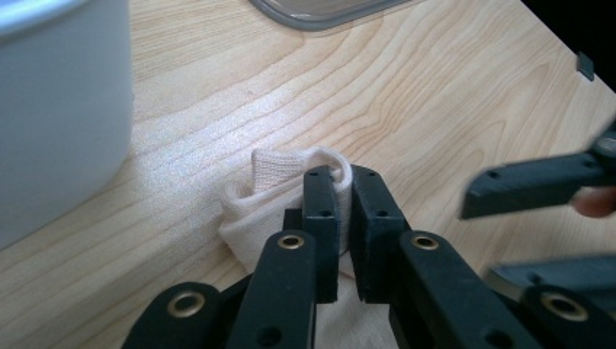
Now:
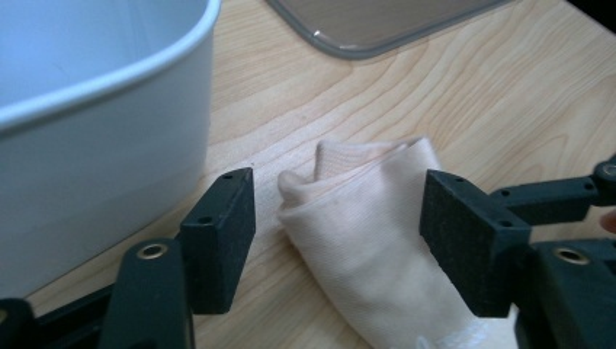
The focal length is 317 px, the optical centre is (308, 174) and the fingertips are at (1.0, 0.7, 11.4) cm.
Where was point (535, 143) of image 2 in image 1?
[478, 127]
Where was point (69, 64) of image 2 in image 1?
out of view
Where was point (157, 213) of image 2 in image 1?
[76, 202]
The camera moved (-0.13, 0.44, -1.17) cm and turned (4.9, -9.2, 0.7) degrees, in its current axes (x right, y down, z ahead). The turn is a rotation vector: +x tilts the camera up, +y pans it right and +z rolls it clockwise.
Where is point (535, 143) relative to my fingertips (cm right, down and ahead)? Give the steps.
Same point in image 1: (478, 127)
Lens distortion: small, but the point shifts too little to triangulate reliably
Estimated depth ≈ 21.0 cm
Right of the camera ≈ 15.2 cm
Down from the camera ≈ -2.1 cm
Offset = (right, down, depth) - fingertips = (15.2, -2.1, 21.0) - (1.0, 0.7, 11.4) = (14.2, -2.8, 9.6) cm
Between the fingers? no
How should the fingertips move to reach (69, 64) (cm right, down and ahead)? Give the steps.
Same point in image 1: out of view, so can't triangulate
Estimated depth ≈ 12.6 cm
Right of the camera = (x - centre x) · depth / focal length = (69 - 308) · 12.6 / 317 = -9.5 cm
Down from the camera = (y - centre y) · depth / focal length = (64 - 174) · 12.6 / 317 = -4.4 cm
Offset = (right, down, depth) - fingertips = (-9.5, -4.4, 12.6) - (1.0, 0.7, 11.4) = (-10.5, -5.1, 1.2) cm
Between the fingers? no
